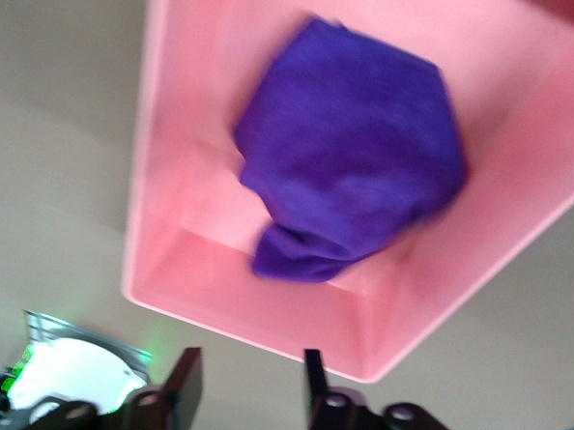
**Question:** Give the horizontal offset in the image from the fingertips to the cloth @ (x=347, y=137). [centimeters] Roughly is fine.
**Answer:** right 6 cm

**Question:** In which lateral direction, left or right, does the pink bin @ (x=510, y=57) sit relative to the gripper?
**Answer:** right

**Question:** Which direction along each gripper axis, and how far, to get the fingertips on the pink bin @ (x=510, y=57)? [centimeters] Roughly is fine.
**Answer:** right 17 cm, then up 17 cm, then forward 10 cm

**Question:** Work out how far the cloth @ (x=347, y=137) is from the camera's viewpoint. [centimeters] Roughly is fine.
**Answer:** 28 cm

